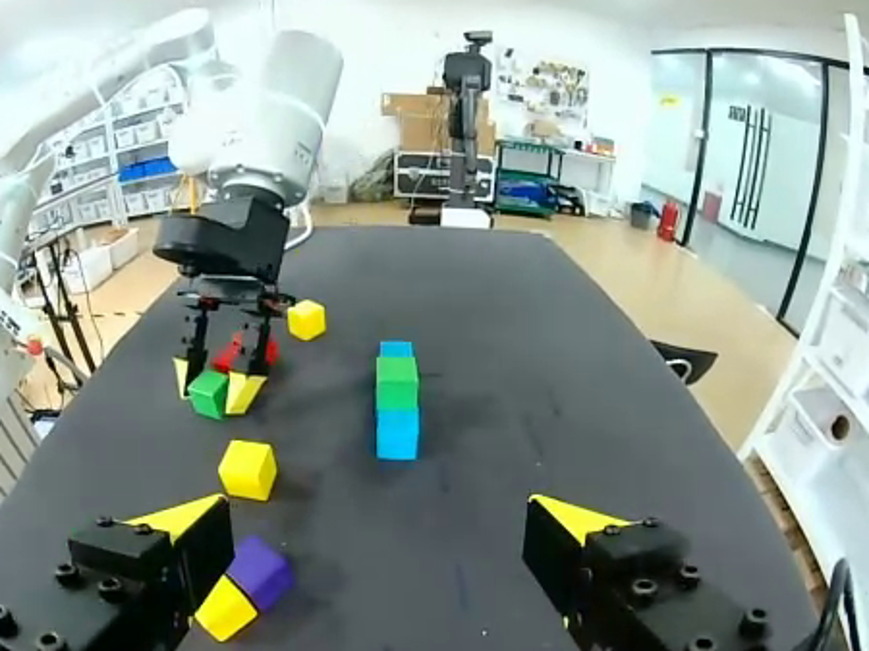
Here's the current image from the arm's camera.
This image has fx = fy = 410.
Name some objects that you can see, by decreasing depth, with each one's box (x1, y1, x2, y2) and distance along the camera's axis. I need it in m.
- red fire extinguisher: [657, 201, 678, 241], 3.621 m
- yellow cube: [288, 299, 326, 342], 0.433 m
- green cube: [187, 369, 228, 419], 0.321 m
- green cube: [377, 357, 419, 411], 0.295 m
- blue cube: [377, 410, 419, 462], 0.294 m
- yellow cube: [218, 440, 276, 502], 0.254 m
- purple cube: [228, 535, 294, 612], 0.194 m
- yellow cube: [195, 576, 259, 641], 0.172 m

